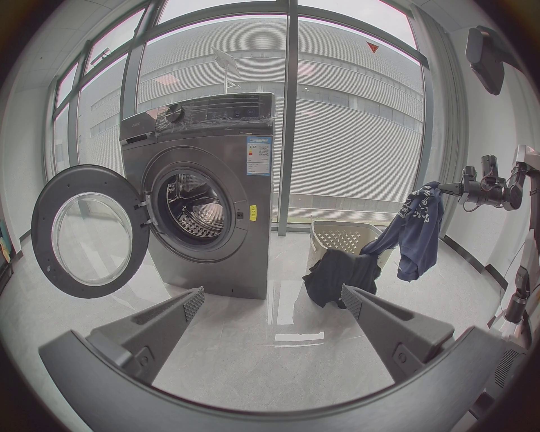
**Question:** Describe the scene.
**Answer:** A dark front-loading washing machine stands by large windows in a room with a shiny pale floor. To its right, a robot arm holds up a dark blue garment near a light basket with dark cloth draped over it. The jaws of a gripper reach in from the bottom of the view.

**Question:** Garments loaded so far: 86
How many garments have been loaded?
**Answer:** 86 garments

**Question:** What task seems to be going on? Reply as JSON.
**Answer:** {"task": "moving clothes between a basket and a washing machine"}

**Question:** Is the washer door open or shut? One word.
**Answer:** Open

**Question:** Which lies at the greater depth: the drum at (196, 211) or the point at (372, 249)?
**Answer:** the drum at (196, 211)

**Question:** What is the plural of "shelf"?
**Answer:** Shelves

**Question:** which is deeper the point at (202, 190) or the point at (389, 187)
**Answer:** the point at (389, 187)

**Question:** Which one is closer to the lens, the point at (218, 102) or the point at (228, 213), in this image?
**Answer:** the point at (218, 102)

